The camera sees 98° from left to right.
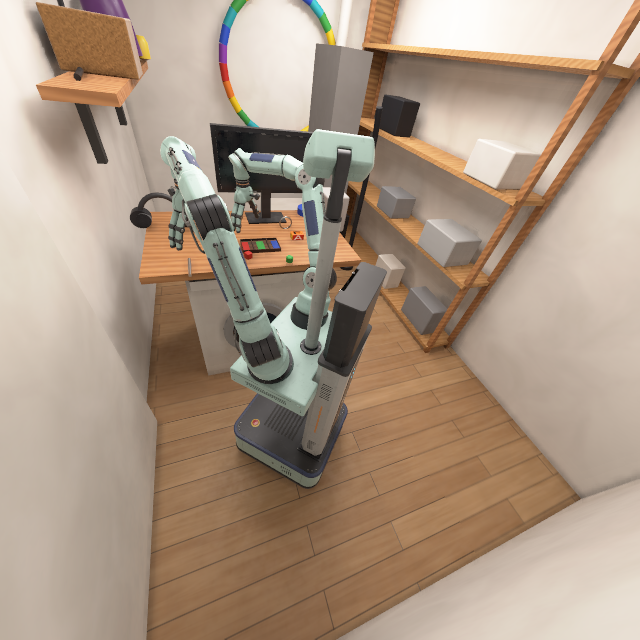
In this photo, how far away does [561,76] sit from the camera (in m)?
1.543

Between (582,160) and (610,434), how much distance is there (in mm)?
1534

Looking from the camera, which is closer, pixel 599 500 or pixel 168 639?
pixel 168 639

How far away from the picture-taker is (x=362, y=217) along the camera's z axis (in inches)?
146.46

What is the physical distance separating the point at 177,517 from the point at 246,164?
5.716 feet

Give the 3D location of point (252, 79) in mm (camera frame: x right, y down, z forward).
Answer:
(-659, -2348, 2702)

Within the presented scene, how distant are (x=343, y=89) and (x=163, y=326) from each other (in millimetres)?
2273

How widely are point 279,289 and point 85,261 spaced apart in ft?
3.051

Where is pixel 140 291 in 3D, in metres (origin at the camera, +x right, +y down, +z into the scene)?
(-1.349, -0.214, 2.080)

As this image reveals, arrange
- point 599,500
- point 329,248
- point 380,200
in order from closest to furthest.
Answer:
point 329,248
point 599,500
point 380,200

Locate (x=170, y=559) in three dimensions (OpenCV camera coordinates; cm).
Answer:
(-70.2, 112.4, 129.9)

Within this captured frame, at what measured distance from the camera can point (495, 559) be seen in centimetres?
123.1

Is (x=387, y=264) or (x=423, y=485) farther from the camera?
(x=387, y=264)

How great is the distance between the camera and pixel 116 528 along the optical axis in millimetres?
1016

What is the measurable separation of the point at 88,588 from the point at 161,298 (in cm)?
213.5

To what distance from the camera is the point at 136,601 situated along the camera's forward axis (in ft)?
3.564

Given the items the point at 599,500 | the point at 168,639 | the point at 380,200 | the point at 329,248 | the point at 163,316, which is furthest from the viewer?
the point at 380,200

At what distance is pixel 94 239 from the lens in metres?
1.392

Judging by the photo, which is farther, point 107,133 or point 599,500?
point 107,133

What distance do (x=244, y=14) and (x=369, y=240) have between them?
94.84 inches

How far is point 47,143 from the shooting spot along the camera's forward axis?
3.566ft

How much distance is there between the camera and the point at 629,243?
138.7 cm

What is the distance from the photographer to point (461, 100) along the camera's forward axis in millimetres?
2128
